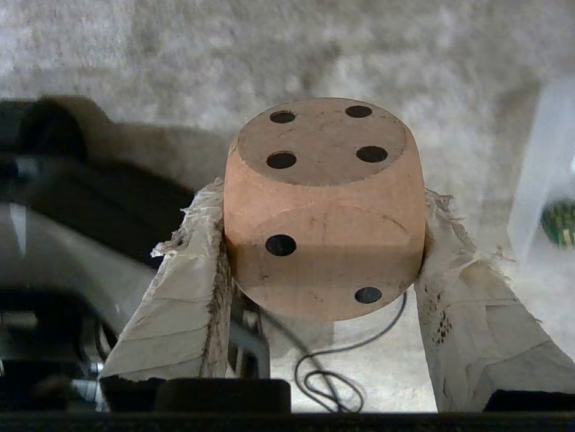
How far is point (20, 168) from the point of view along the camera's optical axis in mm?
414

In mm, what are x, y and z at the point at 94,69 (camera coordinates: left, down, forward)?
(242, -182, 484)

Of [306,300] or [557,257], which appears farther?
[557,257]

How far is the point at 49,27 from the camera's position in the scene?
457 millimetres

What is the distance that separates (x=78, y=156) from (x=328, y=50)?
0.35 m

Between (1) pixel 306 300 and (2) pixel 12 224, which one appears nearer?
(1) pixel 306 300

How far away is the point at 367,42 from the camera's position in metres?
0.46

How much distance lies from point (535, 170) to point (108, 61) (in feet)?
1.92

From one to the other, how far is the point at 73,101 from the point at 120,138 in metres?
0.07

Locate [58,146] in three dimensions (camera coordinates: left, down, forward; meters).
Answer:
(0.288, -0.087, 0.485)

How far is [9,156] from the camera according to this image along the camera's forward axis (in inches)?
17.01

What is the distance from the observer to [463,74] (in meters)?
0.47

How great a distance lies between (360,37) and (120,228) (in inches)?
13.41

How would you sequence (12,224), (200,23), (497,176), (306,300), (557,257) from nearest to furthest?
(306,300) < (12,224) < (200,23) < (497,176) < (557,257)

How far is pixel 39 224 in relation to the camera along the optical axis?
1.109 ft

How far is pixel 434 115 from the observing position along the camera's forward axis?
50.1 cm

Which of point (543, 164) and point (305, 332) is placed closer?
point (543, 164)

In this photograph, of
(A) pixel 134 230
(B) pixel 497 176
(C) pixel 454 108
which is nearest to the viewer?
(A) pixel 134 230

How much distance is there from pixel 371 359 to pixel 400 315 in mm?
132

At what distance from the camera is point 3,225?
33.8 centimetres

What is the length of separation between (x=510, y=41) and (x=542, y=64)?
5.3 cm

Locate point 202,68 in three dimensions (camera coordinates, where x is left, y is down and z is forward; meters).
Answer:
(0.105, -0.181, 0.479)

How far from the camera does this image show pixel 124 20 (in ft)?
1.48
